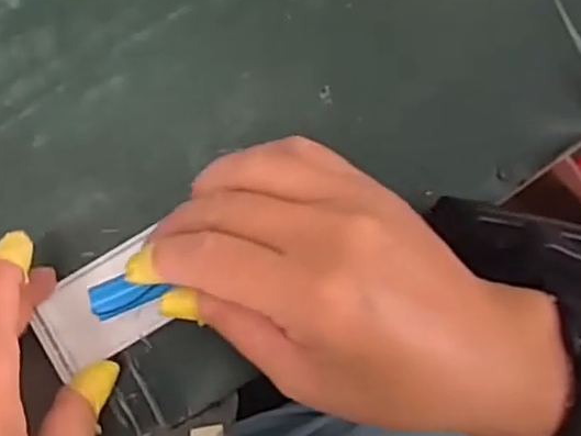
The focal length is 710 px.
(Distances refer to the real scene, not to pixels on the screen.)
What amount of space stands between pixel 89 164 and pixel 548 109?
0.700 feet

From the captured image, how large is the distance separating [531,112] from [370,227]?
0.148 m

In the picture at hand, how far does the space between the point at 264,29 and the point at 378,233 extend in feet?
0.440

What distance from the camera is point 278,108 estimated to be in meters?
0.330

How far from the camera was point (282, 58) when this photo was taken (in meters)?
0.333

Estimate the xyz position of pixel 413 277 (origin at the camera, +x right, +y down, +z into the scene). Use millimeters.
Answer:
(39, 19, 250)

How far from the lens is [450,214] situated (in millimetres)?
317

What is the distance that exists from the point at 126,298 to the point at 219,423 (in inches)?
3.41

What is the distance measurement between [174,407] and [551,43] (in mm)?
242

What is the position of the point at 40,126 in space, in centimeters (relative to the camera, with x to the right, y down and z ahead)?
(-11.5, -4.2, 31.1)

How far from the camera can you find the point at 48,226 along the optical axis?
30.9 centimetres

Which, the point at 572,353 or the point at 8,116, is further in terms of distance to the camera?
the point at 8,116

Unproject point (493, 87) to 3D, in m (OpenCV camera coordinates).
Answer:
(0.092, -0.062, 0.351)

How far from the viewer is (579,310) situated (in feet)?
0.920

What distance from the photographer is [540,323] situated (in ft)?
0.896

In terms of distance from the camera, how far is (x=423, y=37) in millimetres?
345

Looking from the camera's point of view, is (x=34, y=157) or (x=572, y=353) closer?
(x=572, y=353)

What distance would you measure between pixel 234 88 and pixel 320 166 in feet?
0.283

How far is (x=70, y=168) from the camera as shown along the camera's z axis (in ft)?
1.026

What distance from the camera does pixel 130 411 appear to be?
1.029 feet

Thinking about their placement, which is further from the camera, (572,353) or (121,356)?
(121,356)
